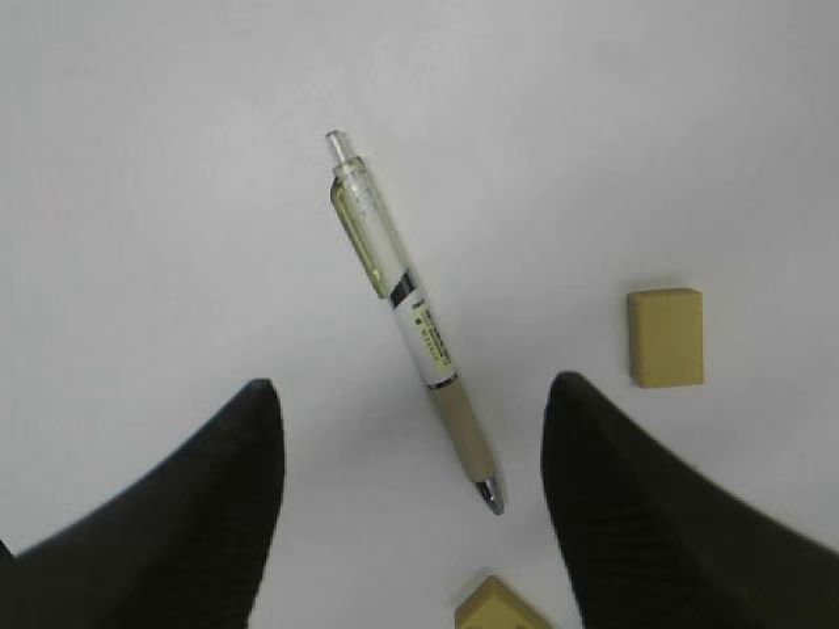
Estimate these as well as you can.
fingertips to the small yellow rectangular eraser at x=665, y=317: 121 millimeters
offset from gripper axis to the pen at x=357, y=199: left by 18 millimeters, then up by 12 millimeters
jaw tips to the pen forward along the tool axis: 109 millimeters
